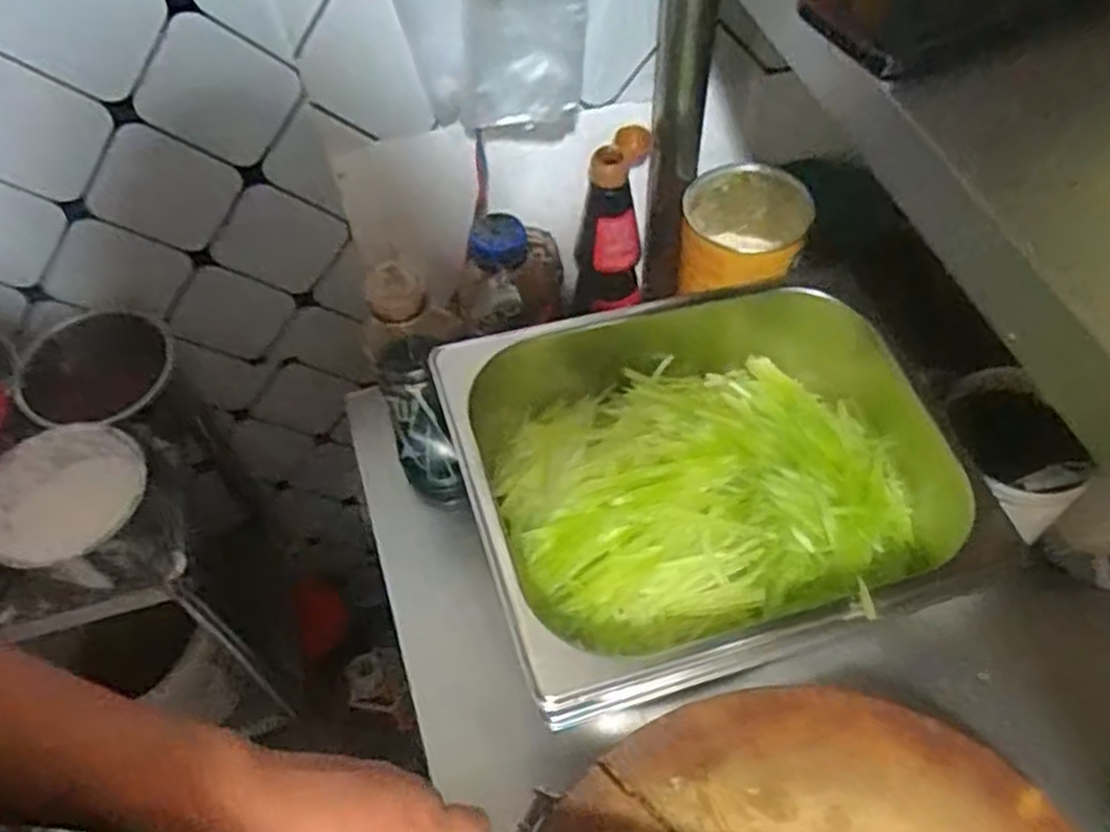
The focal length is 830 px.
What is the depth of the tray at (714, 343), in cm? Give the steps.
Endpoints: (487, 559), (931, 410)
True span ≈ 32.9 cm
Span in pixels = √((931 − 487)² + (559 − 410)²) = 468 px
Distance = focal length × true span ÷ span in pixels = 830 × 32.9 ÷ 468 = 58.3 cm
